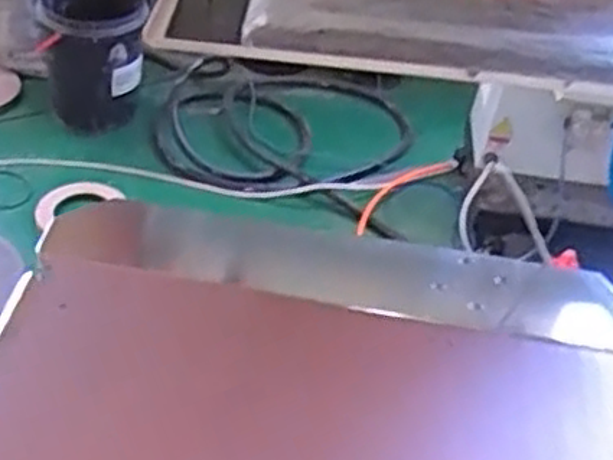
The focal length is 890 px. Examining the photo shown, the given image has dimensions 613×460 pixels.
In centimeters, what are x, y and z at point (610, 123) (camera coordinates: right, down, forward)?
(82.5, -28.2, 263.4)

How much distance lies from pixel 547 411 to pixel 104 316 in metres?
0.392

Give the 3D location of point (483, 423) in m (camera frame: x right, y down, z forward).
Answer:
(0.143, 0.158, 0.737)

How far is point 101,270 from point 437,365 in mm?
329

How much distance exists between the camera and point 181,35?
97.1 cm

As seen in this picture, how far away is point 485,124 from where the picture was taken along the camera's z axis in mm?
2758

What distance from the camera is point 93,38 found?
284.4 cm

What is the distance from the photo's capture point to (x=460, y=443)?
72.1 centimetres

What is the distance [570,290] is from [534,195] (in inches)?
71.89

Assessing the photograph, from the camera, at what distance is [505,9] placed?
40.65 inches

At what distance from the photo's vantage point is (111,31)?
284.6 centimetres

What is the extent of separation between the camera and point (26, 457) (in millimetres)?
667

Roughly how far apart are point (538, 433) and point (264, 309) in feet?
0.850

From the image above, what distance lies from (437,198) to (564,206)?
411 millimetres

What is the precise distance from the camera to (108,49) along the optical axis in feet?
9.375

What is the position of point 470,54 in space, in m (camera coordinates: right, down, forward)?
(0.156, -0.167, 0.918)

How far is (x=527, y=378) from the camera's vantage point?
78.1 cm

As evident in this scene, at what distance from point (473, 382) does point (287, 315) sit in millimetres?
175
